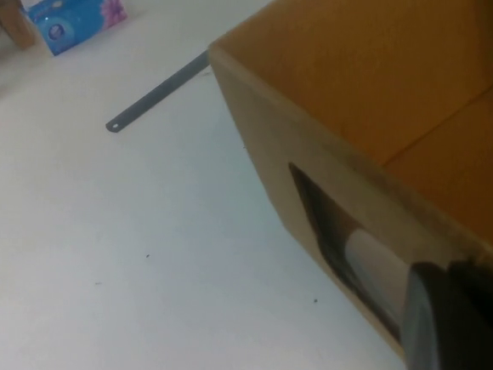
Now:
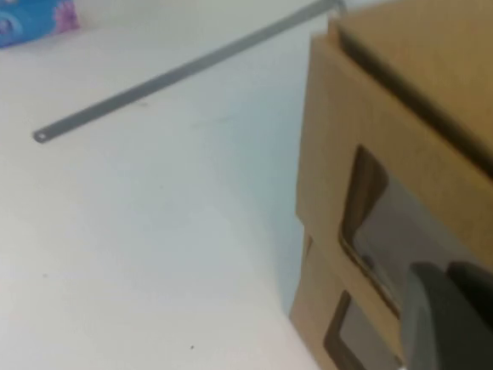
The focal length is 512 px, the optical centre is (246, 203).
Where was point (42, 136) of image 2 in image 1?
[116, 125]
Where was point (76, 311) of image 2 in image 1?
[187, 284]
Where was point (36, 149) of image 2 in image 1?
[112, 138]
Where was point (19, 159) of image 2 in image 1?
[99, 152]
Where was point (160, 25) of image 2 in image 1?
out of view
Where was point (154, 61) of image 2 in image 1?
[207, 32]
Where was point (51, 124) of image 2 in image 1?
[121, 114]
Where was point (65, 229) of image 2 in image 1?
[158, 208]
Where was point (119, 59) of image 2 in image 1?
[172, 39]
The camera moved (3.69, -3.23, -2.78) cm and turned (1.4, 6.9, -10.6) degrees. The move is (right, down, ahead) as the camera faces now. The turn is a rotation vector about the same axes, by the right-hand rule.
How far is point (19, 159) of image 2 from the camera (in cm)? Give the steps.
Match in image 1: (99, 152)
Lens distortion: small
Corrected for the turn = (99, 152) rotated by (-1.4, -6.9, 10.6) degrees = (42, 130)
Shift in y = 130 - 159 = -29 px
Pixels from centre = 130 - 203 = -73 px
Depth = (focal length * move down - pixels from centre * move ahead) / shift = (512 * (-3.23) - (-73) * (-2.78)) / (-29) = (-1653.76 - 202.94) / (-29) = -1856.7 / (-29) = 64.0 cm
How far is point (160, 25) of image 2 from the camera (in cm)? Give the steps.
Match in image 1: out of view, so can't triangulate
Depth by eye ~ 85.7 cm
